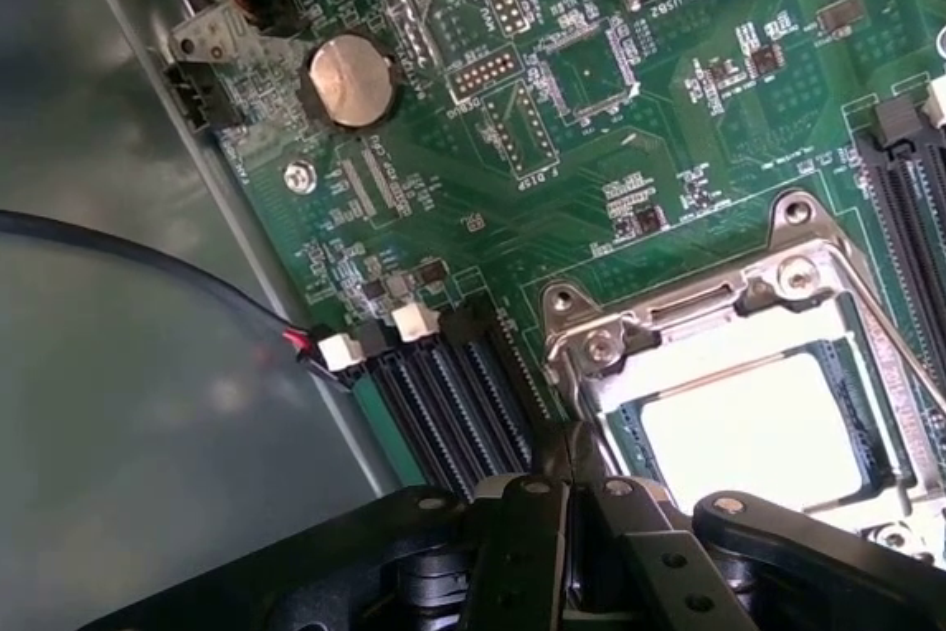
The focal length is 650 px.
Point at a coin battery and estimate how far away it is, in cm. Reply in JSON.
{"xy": [350, 81], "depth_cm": 14.7}
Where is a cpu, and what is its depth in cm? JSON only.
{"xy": [761, 428], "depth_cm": 15.0}
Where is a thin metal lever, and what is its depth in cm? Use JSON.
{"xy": [935, 389], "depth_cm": 12.6}
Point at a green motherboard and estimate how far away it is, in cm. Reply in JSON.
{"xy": [646, 113], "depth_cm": 14.3}
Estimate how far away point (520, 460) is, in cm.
17.0
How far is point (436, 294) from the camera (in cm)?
16.4
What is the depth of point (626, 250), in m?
0.152
